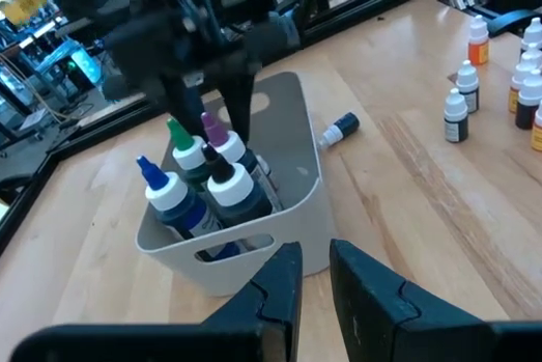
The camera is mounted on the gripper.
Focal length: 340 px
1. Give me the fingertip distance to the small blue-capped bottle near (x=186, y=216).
Approx. 149 millimeters
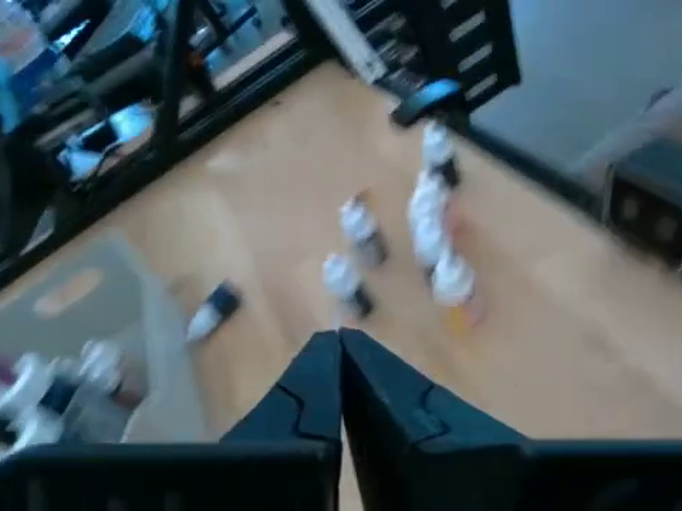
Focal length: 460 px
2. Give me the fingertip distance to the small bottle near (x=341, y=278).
Approx. 154 millimeters
